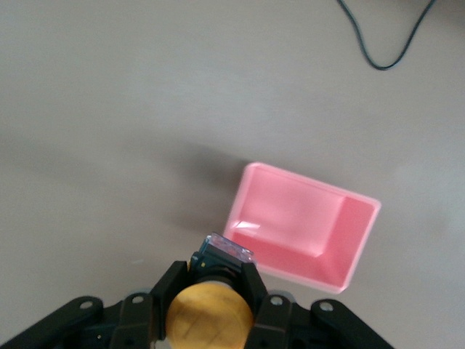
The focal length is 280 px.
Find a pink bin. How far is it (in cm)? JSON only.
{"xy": [306, 227], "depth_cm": 36.9}
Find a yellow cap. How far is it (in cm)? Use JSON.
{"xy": [208, 316], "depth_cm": 11.8}
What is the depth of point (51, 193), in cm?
36.2
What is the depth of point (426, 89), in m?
0.341
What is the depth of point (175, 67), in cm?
33.8
